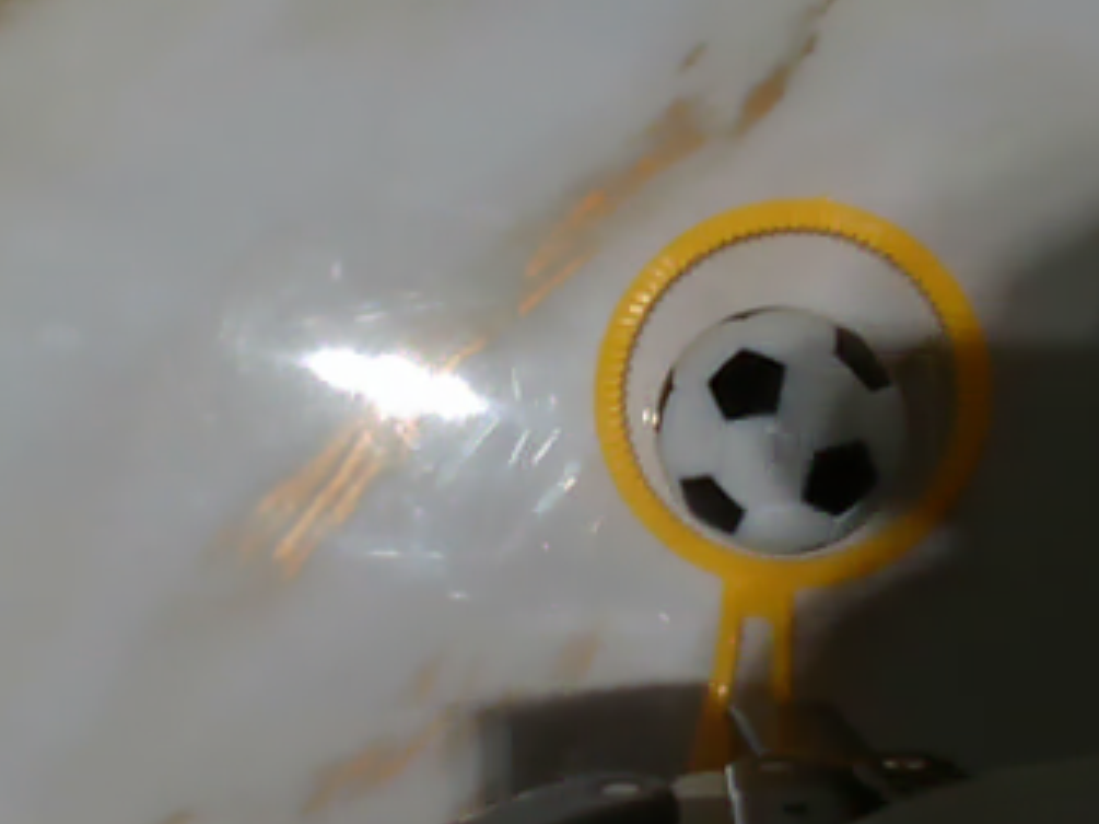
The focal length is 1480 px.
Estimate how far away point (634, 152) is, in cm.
23.2
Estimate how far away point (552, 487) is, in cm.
23.2
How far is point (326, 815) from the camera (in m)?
0.233
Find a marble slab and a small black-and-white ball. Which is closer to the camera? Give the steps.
Marble slab: pixel (244, 54), depth ~ 23.5 cm
Small black-and-white ball: pixel (779, 398), depth ~ 19.7 cm
Comparison: 19.7 < 23.5
Answer: small black-and-white ball
